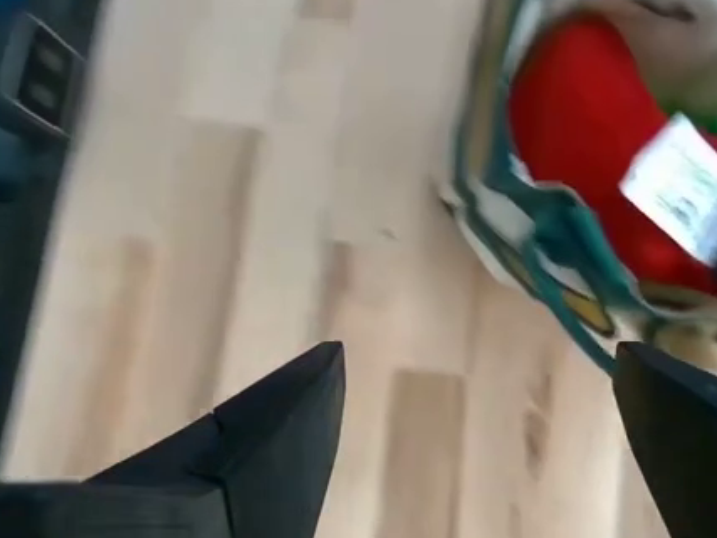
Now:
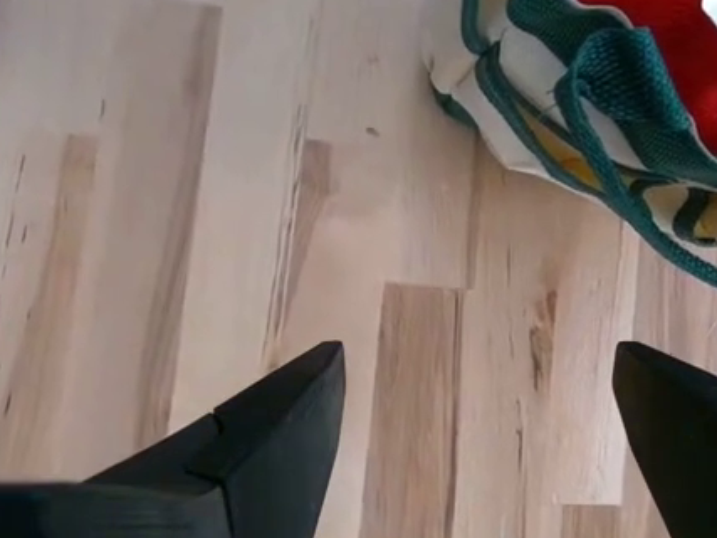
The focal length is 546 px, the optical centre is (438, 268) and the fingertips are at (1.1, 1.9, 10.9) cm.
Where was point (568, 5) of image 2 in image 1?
[523, 184]
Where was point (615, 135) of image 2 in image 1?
[572, 280]
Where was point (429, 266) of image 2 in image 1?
[434, 355]
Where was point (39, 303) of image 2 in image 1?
[100, 377]
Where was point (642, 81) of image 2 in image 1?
[586, 245]
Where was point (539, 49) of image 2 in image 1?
[510, 206]
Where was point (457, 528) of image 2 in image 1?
out of view
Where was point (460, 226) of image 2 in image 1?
[463, 319]
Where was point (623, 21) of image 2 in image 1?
[571, 194]
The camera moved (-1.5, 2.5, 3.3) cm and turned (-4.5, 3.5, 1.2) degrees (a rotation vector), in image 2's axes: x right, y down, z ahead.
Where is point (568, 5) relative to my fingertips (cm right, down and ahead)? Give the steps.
In image 1: (523, 184)
Lens distortion: small
Without the rotation = (523, 184) rotated by (4.5, -3.5, -1.2) degrees = (488, 139)
Parallax in y = 139 - 5 = 134 px
Pixels from centre = 139 - 268 = -129 px
Depth = (focal length * move down - pixels from centre * move ahead) / parallax = (546 * 2.5 - (-129) * 3.3) / 134 = (1365 - (-425.7)) / 134 = 1790.7 / 134 = 13.4 cm
Right of the camera = (x - centre x) * depth / focal length = (568 - 438) * 13.4 / 546 = 3.2 cm
Down from the camera = (y - centre y) * depth / focal length = (5 - 268) * 13.4 / 546 = -6.5 cm
From the fingertips = (right, down, depth) - fingertips = (3.2, -6.5, 13.4) - (1.1, 1.9, 10.9) = (2.1, -8.4, 2.5) cm
Between the fingers? no
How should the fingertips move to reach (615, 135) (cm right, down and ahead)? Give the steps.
In image 1: (572, 280)
Lens distortion: small
Without the rotation = (572, 280) rotated by (4.5, -3.5, -1.2) degrees = (537, 235)
Parallax in y = 235 - 135 = 100 px
Pixels from centre = 235 - 268 = -33 px
Depth = (focal length * move down - pixels from centre * move ahead) / parallax = (546 * 2.5 - (-33) * 3.3) / 100 = (1365 - (-108.9)) / 100 = 1473.9 / 100 = 14.7 cm
Right of the camera = (x - centre x) * depth / focal length = (615 - 438) * 14.7 / 546 = 4.8 cm
Down from the camera = (y - centre y) * depth / focal length = (135 - 268) * 14.7 / 546 = -3.6 cm
From the fingertips = (right, down, depth) - fingertips = (4.8, -3.6, 14.7) - (1.1, 1.9, 10.9) = (3.7, -5.5, 3.8) cm
Between the fingers? no
